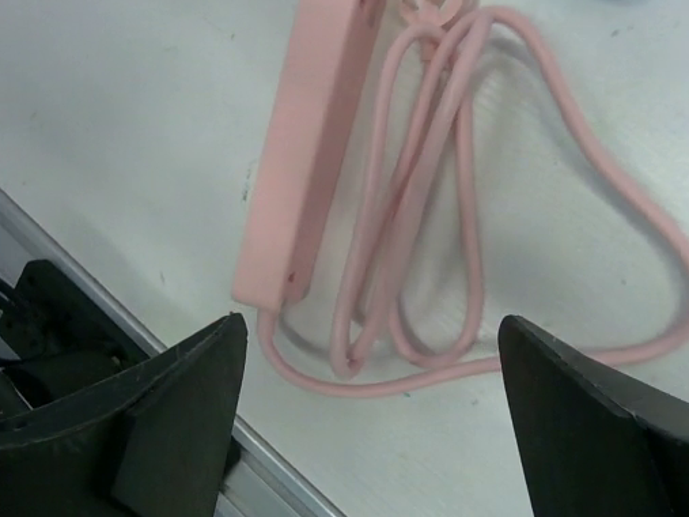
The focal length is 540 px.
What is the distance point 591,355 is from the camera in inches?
10.01

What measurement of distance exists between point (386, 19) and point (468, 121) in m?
0.07

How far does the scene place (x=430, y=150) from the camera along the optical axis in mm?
266

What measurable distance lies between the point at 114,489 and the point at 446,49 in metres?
0.24

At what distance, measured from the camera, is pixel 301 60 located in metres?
0.25

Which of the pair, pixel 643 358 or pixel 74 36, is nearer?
pixel 643 358

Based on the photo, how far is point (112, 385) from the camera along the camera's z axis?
9.7 centimetres

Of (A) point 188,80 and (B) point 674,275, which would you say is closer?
(B) point 674,275

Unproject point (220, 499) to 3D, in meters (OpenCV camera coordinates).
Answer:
(-0.079, 0.154, 0.342)

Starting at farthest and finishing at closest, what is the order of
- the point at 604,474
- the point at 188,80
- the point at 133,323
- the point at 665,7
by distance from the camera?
the point at 133,323 → the point at 188,80 → the point at 665,7 → the point at 604,474

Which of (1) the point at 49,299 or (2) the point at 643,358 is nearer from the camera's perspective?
(2) the point at 643,358

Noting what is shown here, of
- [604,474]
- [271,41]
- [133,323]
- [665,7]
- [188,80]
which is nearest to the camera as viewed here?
[604,474]

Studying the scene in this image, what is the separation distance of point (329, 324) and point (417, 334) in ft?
0.17

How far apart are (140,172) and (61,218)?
0.250 ft

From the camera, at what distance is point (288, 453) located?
0.33 meters

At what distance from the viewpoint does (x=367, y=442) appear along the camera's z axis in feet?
1.00

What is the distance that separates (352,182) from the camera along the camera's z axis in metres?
0.29

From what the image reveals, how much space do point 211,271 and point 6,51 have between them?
0.732ft

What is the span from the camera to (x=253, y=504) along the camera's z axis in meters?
0.33

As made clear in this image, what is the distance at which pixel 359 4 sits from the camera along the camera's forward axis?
24.9 centimetres

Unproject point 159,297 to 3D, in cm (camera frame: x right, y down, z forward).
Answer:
(-11.9, 2.5, 35.3)

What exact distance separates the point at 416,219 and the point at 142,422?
0.687ft

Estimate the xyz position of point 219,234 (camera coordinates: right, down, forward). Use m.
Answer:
(-0.076, -0.014, 0.331)
